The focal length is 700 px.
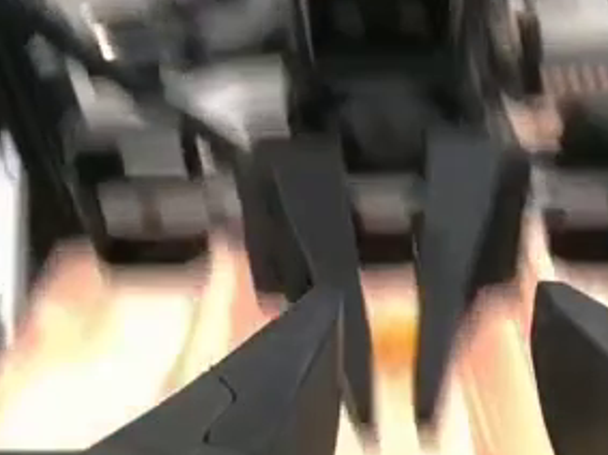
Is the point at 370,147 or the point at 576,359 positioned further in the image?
the point at 370,147

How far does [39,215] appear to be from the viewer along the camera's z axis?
62.1cm

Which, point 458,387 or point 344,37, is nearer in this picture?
point 344,37

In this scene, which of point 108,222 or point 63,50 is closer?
point 108,222

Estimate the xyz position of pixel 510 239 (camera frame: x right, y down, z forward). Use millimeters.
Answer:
(60, 3, 196)

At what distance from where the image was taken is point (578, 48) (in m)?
2.978

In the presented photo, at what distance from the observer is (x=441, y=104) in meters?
0.203

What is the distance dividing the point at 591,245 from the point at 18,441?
0.385m

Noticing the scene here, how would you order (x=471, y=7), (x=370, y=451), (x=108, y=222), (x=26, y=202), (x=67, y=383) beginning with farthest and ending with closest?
1. (x=26, y=202)
2. (x=67, y=383)
3. (x=370, y=451)
4. (x=108, y=222)
5. (x=471, y=7)

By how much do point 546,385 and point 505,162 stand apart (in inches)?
3.93

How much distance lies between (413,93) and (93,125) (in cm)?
9.4

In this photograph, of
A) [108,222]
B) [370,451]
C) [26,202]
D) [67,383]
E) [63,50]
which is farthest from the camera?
[26,202]

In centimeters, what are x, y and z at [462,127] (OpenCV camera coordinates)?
(4.7, -2.9, 19.8)

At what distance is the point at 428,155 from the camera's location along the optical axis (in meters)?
0.190

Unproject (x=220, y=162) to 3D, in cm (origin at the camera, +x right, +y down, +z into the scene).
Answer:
(-2.5, -2.1, 21.8)

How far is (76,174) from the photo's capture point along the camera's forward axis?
0.208m

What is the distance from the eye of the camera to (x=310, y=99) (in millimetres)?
207

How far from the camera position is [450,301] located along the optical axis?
0.163 metres

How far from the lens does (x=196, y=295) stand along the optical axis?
0.561 m

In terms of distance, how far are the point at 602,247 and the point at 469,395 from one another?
0.228 metres

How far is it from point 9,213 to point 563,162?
1.594ft

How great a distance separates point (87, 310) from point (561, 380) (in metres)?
0.523

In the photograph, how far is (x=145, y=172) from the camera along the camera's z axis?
0.218 metres
